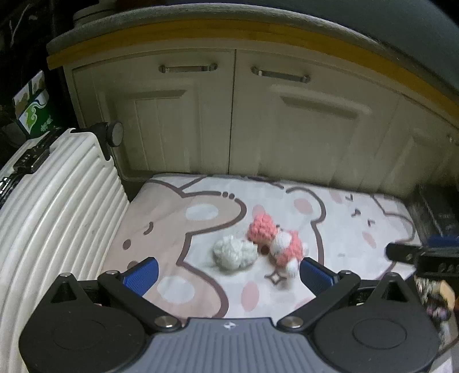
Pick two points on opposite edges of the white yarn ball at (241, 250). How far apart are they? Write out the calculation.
Actual size ≈ 7.1 cm
Edge pixels: (213, 258), (257, 247)
Size in the image = √((257 − 213)² + (258 − 247)²) = 45 px
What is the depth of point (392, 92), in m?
0.259
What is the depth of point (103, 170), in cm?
30.8
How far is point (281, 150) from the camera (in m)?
0.413
